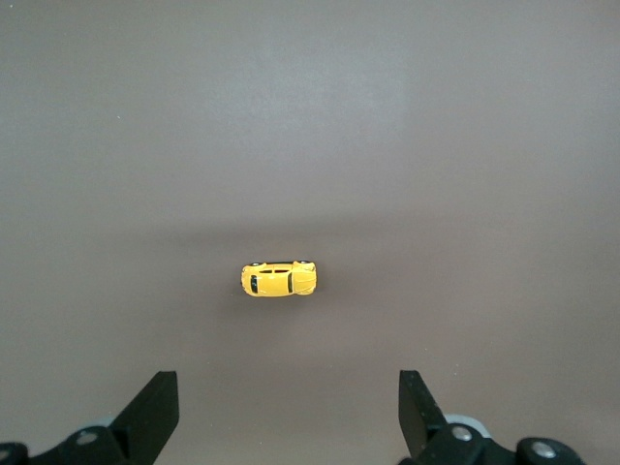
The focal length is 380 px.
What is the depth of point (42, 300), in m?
0.539
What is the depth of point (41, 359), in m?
0.558
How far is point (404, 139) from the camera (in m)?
0.520
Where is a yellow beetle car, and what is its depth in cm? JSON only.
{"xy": [274, 278], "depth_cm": 51.2}
